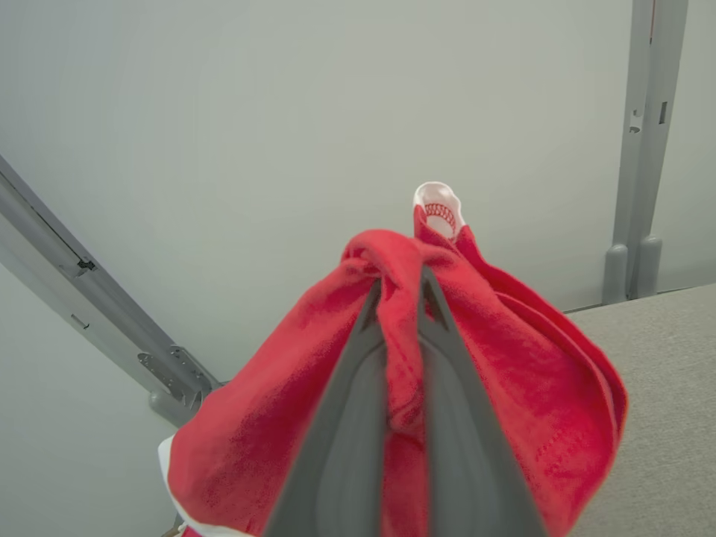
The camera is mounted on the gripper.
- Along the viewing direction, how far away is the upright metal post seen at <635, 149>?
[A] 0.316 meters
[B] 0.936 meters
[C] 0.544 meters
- [C]
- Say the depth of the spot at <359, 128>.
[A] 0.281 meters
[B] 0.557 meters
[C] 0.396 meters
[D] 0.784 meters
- [B]
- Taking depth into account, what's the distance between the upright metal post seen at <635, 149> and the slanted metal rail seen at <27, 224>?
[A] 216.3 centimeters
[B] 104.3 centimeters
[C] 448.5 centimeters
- [B]
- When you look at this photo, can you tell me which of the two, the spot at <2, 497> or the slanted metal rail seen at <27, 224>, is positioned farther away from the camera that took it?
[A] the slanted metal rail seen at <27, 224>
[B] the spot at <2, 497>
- [A]
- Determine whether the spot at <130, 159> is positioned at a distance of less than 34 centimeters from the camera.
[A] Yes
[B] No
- [B]
